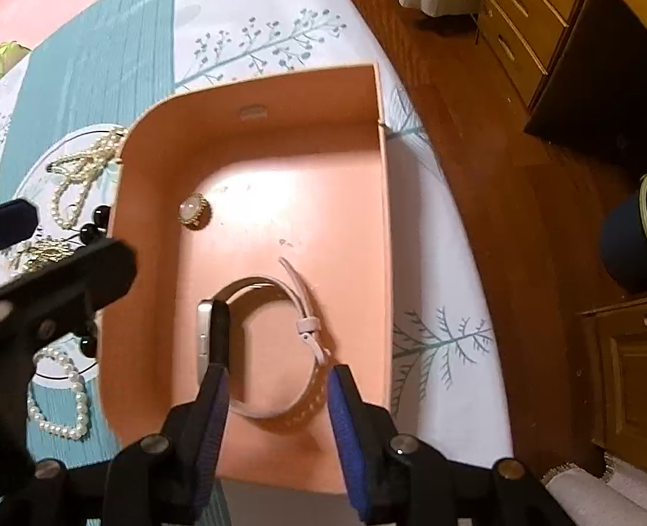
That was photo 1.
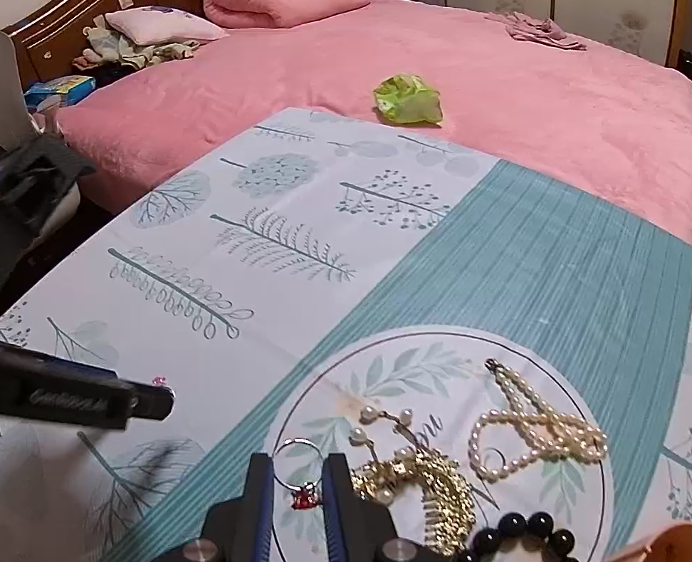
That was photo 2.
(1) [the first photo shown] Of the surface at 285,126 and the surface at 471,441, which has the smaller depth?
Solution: the surface at 471,441
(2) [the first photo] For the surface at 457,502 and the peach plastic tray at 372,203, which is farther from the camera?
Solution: the peach plastic tray at 372,203
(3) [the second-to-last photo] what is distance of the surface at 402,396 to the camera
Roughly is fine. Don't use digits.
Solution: sixteen centimetres
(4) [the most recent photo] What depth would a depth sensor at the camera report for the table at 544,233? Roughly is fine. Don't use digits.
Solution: thirty-five centimetres
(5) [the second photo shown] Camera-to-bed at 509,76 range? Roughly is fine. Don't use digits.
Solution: ninety-nine centimetres
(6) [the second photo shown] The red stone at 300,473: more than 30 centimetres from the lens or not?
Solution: no
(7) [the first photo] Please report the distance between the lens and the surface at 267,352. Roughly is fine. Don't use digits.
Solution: seventeen centimetres
